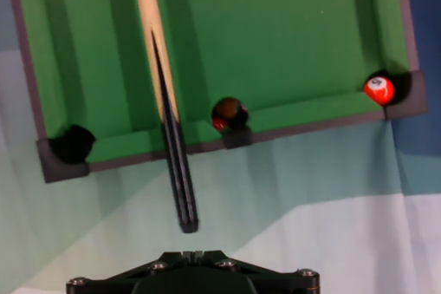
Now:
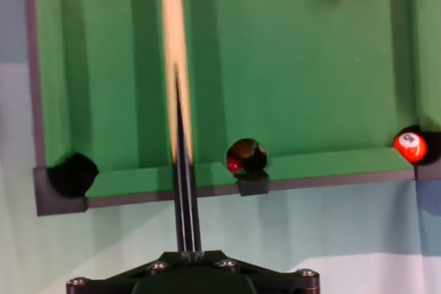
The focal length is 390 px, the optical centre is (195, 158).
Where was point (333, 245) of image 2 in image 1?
[319, 191]
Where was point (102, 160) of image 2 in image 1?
[97, 128]
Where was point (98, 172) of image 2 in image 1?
[95, 139]
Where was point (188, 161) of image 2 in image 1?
[175, 120]
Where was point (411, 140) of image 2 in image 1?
[379, 83]
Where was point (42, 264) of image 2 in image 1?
[53, 231]
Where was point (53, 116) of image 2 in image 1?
[48, 92]
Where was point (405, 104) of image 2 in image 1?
[371, 51]
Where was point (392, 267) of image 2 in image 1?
[376, 209]
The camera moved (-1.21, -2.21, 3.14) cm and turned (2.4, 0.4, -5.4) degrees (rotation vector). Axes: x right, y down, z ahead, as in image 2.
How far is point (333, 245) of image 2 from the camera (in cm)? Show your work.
In image 1: (319, 191)
Lens distortion: small
Without the rotation = (319, 191) rotated by (-2.4, -0.4, 5.4) degrees = (312, 219)
Disparity in y = 219 - 245 = -26 px
Pixels from centre = 219 - 158 = 61 px
Depth = (focal length * move down - pixels from centre * move ahead) / disparity = (390 * (-2.21) - 61 * 3.14) / (-26) = (-861.9 - 191.54) / (-26) = -1053.44 / (-26) = 40.5 cm
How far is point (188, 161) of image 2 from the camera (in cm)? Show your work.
In image 1: (175, 120)
Lens distortion: small
Without the rotation = (175, 120) rotated by (-2.4, -0.4, 5.4) degrees = (175, 135)
Disparity in y = 135 - 161 = -26 px
Pixels from centre = 135 - 158 = -23 px
Depth = (focal length * move down - pixels from centre * move ahead) / disparity = (390 * (-2.21) - (-23) * 3.14) / (-26) = (-861.9 - (-72.22)) / (-26) = -789.68 / (-26) = 30.4 cm
